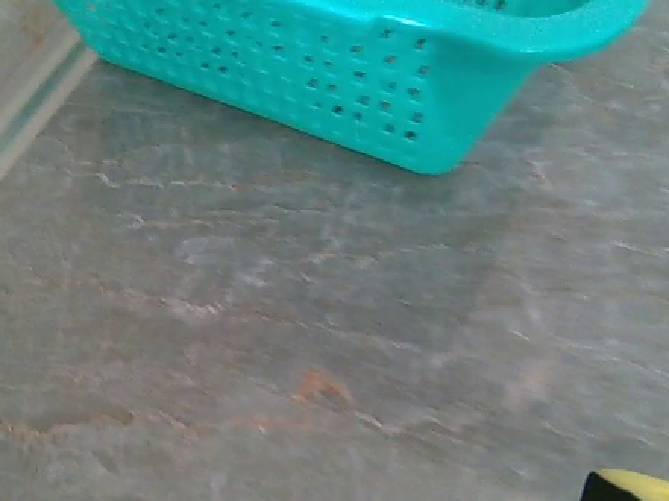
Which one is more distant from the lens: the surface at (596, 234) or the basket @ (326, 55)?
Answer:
The surface at (596, 234)
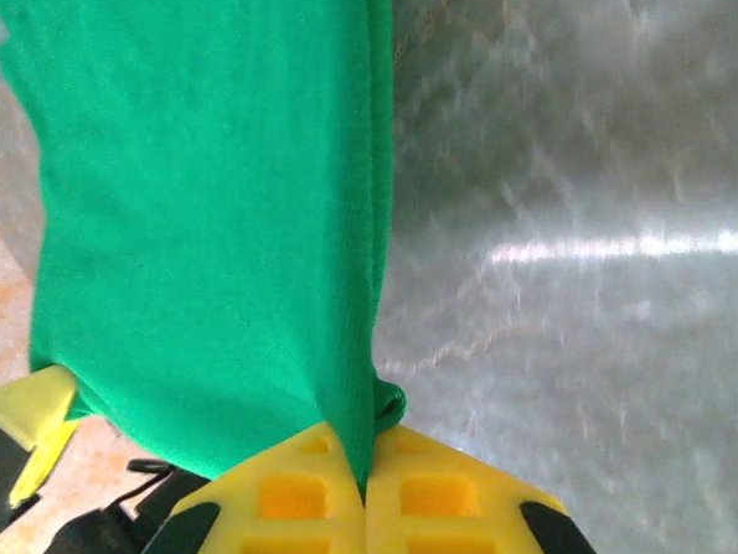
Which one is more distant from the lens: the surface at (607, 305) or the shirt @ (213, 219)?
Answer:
The shirt @ (213, 219)
